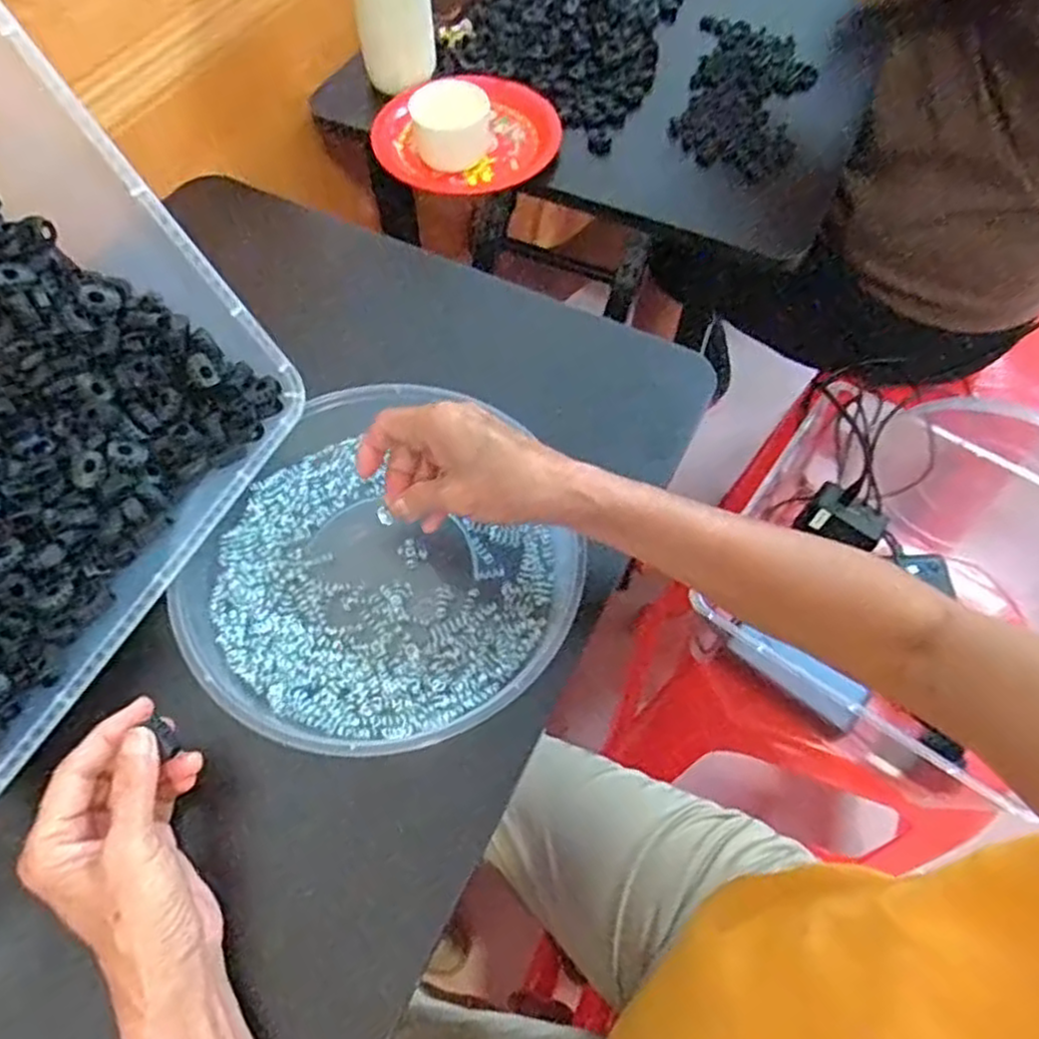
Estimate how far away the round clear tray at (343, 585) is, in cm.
43.5
